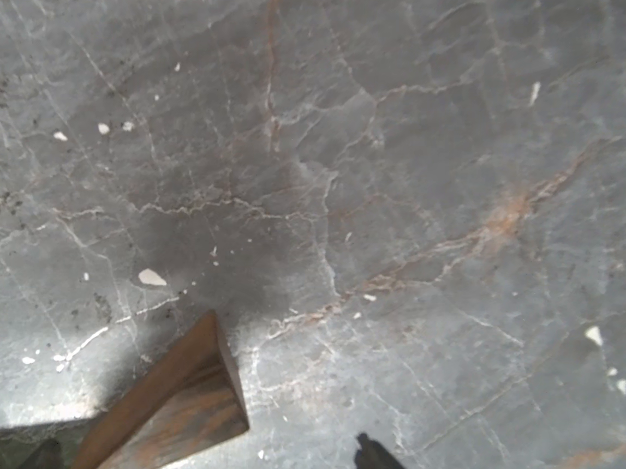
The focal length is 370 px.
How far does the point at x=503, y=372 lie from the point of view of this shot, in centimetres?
around 15.7 centimetres
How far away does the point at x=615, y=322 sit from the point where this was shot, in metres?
around 0.166 metres
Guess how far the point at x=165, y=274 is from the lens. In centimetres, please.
around 11.3 centimetres
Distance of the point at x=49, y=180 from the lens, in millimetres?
around 98 millimetres
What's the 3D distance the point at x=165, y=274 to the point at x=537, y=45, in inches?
around 5.3 inches
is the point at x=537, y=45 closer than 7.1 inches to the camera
yes
